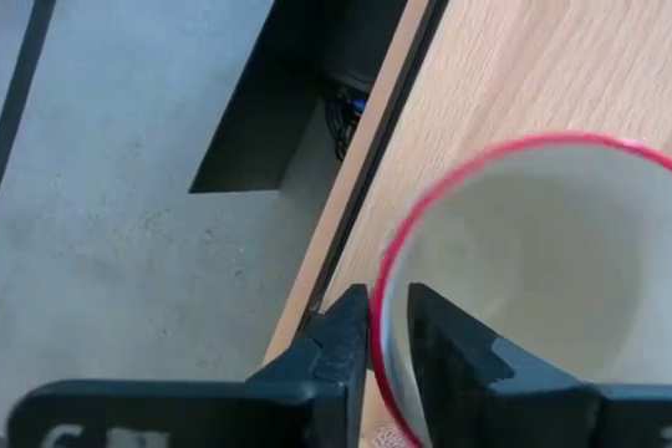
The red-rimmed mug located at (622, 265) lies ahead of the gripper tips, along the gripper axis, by 28mm.
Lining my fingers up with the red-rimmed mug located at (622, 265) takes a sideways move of 83mm to the right.
